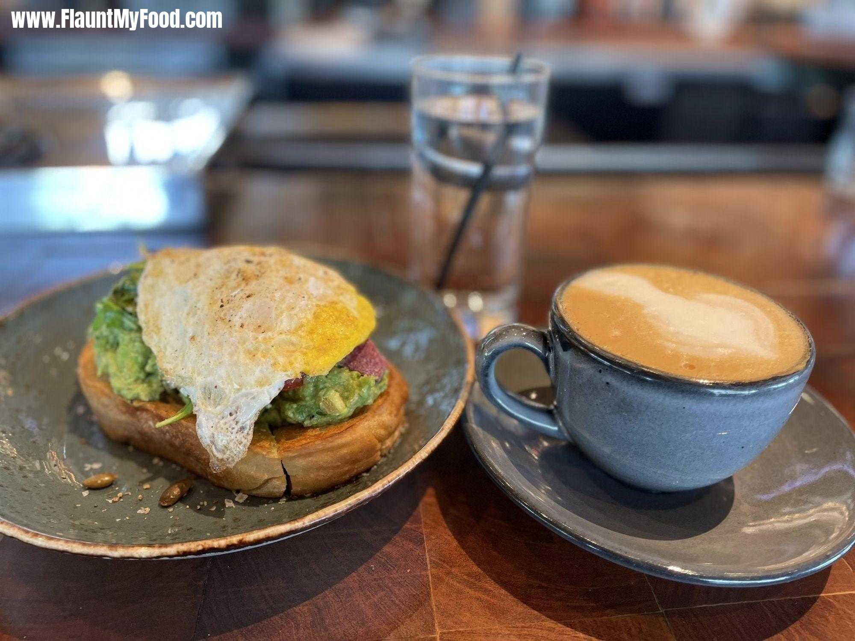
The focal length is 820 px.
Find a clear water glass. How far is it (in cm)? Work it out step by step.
Position in the image: (455, 166)
Opposite edges: (470, 332), (478, 58)
Apparent size = √((478 - 470)² + (332 - 58)²) = 274 px
Physical size ≈ 14.9 cm
Depth = focal length · physical size / apparent size = 820 · 14.9 / 274 = 44.6 cm
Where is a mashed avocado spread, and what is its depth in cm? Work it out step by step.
Position in the image: (148, 380)
Opposite edges: (89, 331), (373, 401)
Apparent size = √((373 - 89)² + (401 - 331)²) = 292 px
Physical size ≈ 12.1 cm
Depth = focal length · physical size / apparent size = 820 · 12.1 / 292 = 34.0 cm
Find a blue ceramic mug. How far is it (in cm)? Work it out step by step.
Position in the image: (639, 409)
Opposite edges: (475, 366), (770, 440)
Apparent size = √((770 - 475)² + (440 - 366)²) = 304 px
Physical size ≈ 10.9 cm
Depth = focal length · physical size / apparent size = 820 · 10.9 / 304 = 29.4 cm
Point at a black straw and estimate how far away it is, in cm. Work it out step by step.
Position in the image: (477, 188)
Opposite edges: (439, 289), (521, 53)
Apparent size = √((521 - 439)² + (289 - 53)²) = 250 px
Physical size ≈ 13.1 cm
Depth = focal length · physical size / apparent size = 820 · 13.1 / 250 = 43.0 cm
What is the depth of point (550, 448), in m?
0.334
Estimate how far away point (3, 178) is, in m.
0.554
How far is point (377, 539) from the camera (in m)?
0.308
